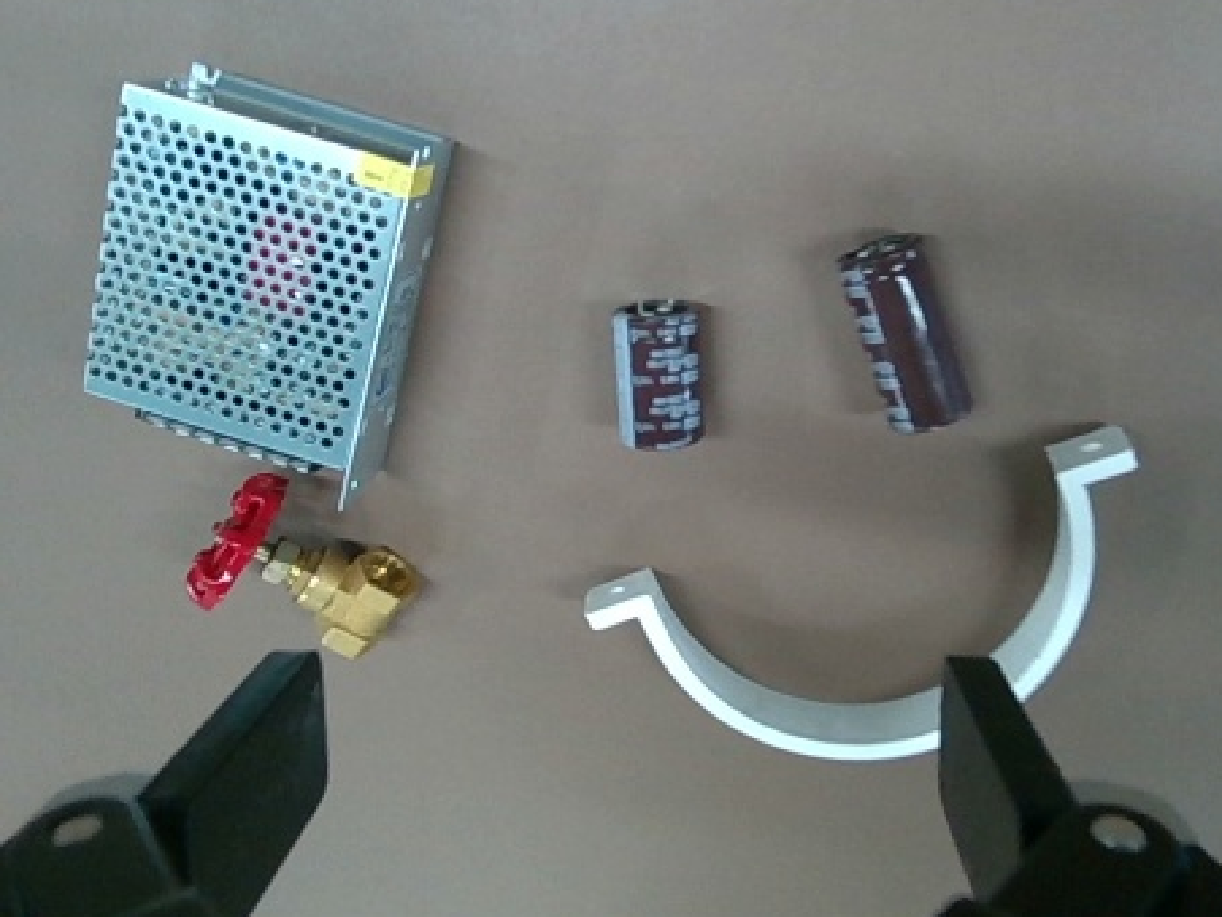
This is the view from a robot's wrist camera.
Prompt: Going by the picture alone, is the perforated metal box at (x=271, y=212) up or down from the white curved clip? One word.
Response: up

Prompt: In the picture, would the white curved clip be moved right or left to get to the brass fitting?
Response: left

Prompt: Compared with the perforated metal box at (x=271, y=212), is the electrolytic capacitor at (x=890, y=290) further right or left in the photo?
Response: right

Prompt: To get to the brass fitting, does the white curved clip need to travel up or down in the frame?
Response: up

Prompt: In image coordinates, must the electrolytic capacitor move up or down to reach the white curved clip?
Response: down

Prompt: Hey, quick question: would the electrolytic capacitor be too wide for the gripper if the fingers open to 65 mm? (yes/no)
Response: no

